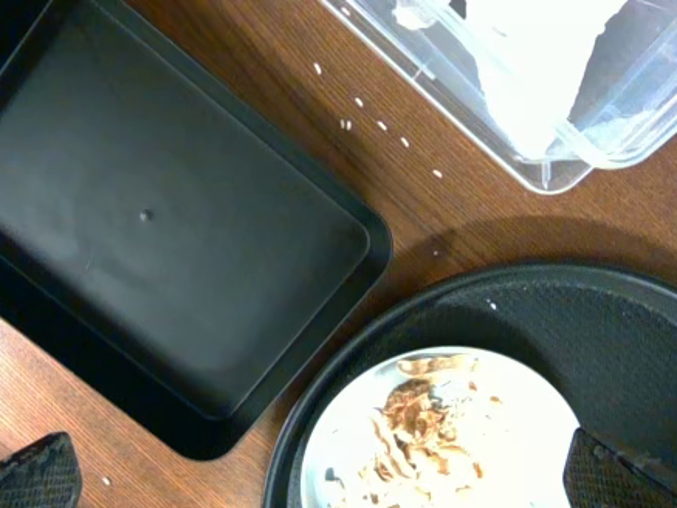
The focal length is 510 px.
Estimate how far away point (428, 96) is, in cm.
31.2
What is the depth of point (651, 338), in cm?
33.0
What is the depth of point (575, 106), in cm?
31.1
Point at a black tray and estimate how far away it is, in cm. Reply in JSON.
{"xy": [72, 169], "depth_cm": 32.2}
